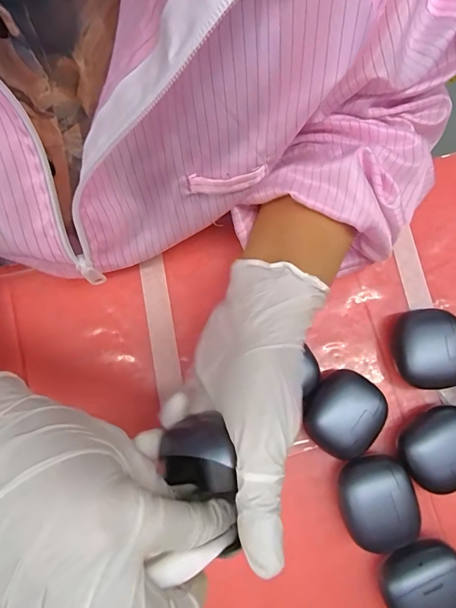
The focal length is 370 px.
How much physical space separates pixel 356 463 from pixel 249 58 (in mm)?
248

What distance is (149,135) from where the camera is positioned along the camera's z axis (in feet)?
0.646

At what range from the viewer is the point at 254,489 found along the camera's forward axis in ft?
0.540

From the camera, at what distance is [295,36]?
15.5 centimetres

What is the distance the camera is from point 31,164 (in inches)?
7.71

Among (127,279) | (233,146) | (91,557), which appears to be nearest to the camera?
(91,557)

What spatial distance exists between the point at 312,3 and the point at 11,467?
231mm

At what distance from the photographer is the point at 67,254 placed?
8.75 inches

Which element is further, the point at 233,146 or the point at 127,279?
the point at 127,279

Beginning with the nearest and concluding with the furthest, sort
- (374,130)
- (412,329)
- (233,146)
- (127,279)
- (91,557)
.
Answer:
(91,557)
(233,146)
(374,130)
(412,329)
(127,279)

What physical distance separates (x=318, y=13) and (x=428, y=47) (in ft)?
0.365

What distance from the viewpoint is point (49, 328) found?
0.297 meters

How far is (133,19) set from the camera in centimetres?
14.6

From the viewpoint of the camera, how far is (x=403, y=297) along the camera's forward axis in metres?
0.295

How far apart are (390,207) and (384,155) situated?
0.035 metres

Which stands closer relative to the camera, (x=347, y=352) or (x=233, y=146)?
(x=233, y=146)

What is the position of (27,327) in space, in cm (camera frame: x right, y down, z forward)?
(-15.7, 1.8, 29.4)

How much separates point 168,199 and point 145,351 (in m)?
0.123

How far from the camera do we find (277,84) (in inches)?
6.68

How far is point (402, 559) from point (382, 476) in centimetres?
5.5

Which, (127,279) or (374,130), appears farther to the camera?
(127,279)

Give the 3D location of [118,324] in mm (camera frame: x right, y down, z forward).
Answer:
(-85, 16, 291)

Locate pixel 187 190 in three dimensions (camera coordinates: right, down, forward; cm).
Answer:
(-2.3, -6.5, 21.5)
